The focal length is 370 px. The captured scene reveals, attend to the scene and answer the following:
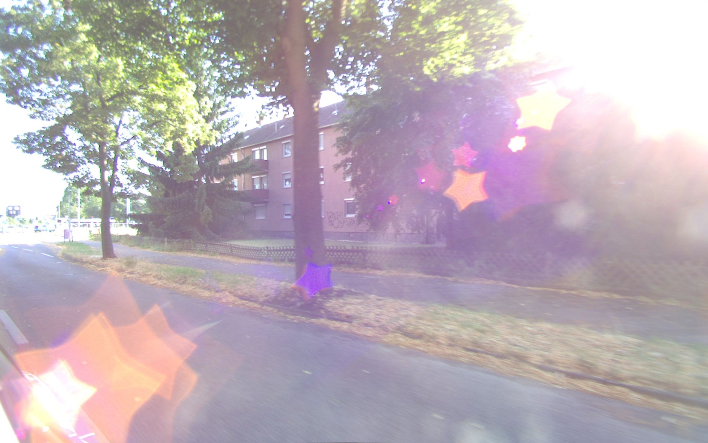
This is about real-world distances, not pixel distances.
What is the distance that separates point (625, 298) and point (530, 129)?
5.10 metres

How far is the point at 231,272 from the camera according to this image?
11.6 metres

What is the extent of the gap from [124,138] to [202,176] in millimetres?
13815

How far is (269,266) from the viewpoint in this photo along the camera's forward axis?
13.0 m

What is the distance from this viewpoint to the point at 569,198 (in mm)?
8730

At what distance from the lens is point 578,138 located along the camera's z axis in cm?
938

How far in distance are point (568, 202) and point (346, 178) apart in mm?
20609

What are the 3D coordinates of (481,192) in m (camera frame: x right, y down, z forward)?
(3.73, -0.76, 10.33)

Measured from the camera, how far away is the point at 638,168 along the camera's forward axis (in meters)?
7.87

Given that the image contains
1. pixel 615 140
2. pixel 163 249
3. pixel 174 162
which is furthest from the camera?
pixel 174 162

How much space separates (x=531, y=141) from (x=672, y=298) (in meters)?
5.07

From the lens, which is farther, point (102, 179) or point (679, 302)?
point (102, 179)

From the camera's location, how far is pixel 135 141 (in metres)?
17.5

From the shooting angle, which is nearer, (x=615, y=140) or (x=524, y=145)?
(x=615, y=140)

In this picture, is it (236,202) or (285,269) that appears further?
(236,202)

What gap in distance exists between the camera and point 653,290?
6.72 metres

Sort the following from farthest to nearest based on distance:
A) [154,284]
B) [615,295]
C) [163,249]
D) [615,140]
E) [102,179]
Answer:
[163,249]
[102,179]
[154,284]
[615,140]
[615,295]

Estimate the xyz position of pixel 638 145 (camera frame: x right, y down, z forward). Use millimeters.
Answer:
(7505, -1874, 9537)

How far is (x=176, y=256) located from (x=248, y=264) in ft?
21.4

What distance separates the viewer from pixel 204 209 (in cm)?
2920

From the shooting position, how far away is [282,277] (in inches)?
401

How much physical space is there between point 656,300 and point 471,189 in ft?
20.8

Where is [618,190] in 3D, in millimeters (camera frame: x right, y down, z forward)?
(5903, -632, 8039)
